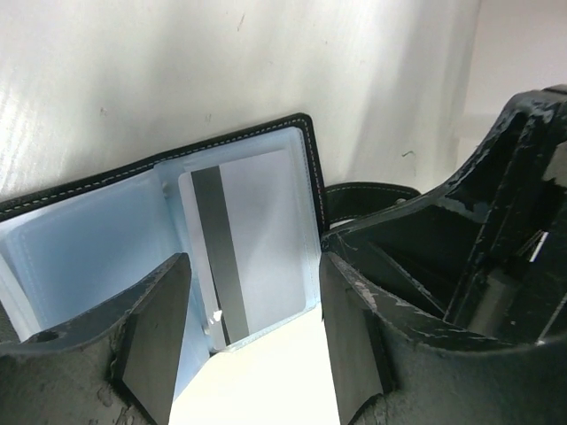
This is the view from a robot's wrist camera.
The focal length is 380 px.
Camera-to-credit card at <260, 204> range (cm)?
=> 17.5 cm.
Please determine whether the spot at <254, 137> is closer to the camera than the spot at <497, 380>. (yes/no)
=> No.
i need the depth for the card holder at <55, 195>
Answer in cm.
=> 13.8 cm.
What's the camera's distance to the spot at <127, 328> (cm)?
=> 7.8 cm.
